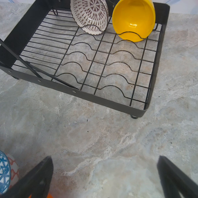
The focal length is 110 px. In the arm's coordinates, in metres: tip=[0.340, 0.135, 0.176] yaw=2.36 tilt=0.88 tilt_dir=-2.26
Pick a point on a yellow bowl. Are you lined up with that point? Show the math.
Yellow bowl: at (133, 20)
Going straight down, the gripper lands at: (112, 154)
Gap right in the image ~ 0.072 m
Gap up in the image ~ 0.321 m
Image right, in the arm's axes = (cos(yaw), sin(yaw)) = (cos(2.36), sin(2.36)) = (-0.710, 0.704)
Image up, in the arm's axes = (-sin(yaw), cos(yaw)) = (-0.704, -0.710)
Move = gap right * image right + gap up * image up = 0.072 * (-0.710, 0.704) + 0.321 * (-0.704, -0.710) = (-0.277, -0.177) m
New position = tip + move = (0.340, 0.135) + (-0.277, -0.177) = (0.063, -0.042) m
Distance to move = sqrt((-0.277)**2 + (-0.177)**2) = 0.329 m
Lined up (within 0.02 m)? 0.329 >= 0.02, so no
